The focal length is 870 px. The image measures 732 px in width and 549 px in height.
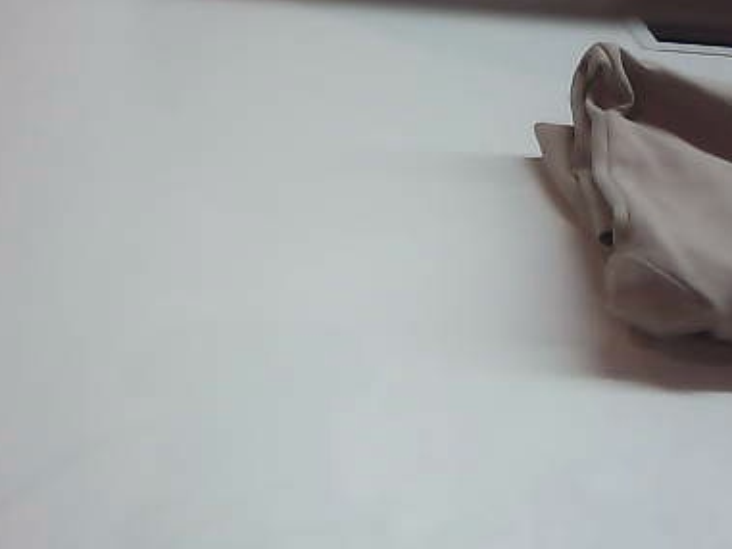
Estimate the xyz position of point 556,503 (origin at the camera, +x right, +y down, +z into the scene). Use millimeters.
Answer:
(61, 73, 278)

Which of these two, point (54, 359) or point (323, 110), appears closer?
point (54, 359)

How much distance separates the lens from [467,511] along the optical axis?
0.894ft

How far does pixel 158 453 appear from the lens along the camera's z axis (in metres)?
0.283

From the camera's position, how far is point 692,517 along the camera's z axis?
278mm

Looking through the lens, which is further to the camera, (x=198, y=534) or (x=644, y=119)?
(x=644, y=119)

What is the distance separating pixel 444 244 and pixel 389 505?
0.159 m

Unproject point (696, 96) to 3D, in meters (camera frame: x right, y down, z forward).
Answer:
(0.164, -0.088, 0.443)

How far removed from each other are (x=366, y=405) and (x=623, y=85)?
0.234 meters

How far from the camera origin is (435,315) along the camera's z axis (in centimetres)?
35.7

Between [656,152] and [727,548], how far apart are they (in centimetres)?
19.4

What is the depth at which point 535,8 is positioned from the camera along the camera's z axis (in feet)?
2.293

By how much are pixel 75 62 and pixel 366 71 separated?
18.3 cm

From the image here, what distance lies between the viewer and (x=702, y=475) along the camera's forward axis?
11.56 inches

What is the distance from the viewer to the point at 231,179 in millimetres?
439

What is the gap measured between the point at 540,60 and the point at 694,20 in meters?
0.174

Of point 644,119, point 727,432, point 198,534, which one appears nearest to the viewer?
point 198,534

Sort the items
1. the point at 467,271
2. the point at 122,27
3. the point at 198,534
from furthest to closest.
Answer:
the point at 122,27 > the point at 467,271 > the point at 198,534

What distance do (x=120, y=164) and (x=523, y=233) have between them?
204mm

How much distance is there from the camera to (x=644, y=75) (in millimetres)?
444

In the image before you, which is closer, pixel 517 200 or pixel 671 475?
pixel 671 475

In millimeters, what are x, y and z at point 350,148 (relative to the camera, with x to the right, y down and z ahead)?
(-8, -68, 477)

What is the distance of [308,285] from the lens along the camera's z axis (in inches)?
14.51
